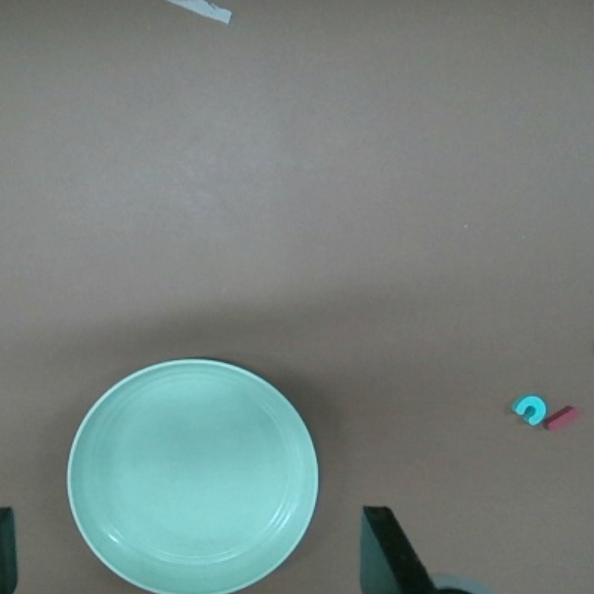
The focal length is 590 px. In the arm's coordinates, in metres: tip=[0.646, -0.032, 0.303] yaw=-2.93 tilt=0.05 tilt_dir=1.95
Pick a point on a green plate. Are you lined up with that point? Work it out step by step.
Green plate: pixel (193, 469)
Spot straight below the gripper: (210, 324)
Offset right in the picture ~ -0.016 m
Offset up in the picture ~ -0.119 m
Picture right, in the arm's axes = (cos(yaw), sin(yaw)) = (cos(-2.93), sin(-2.93)) = (-0.978, -0.210)
Picture up, in the arm's axes = (-sin(yaw), cos(yaw)) = (0.210, -0.978)
Move = offset right * picture right + offset up * picture up = -0.016 * (-0.978, -0.210) + (-0.119) * (0.210, -0.978) = (-0.009, 0.120) m
Goal = tip + move = (0.646, -0.032) + (-0.009, 0.120) = (0.637, 0.088) m
Length of the move = sqrt((-0.009)**2 + 0.120**2) = 0.120 m
Lined up (within 0.02 m)? 0.120 >= 0.02, so no
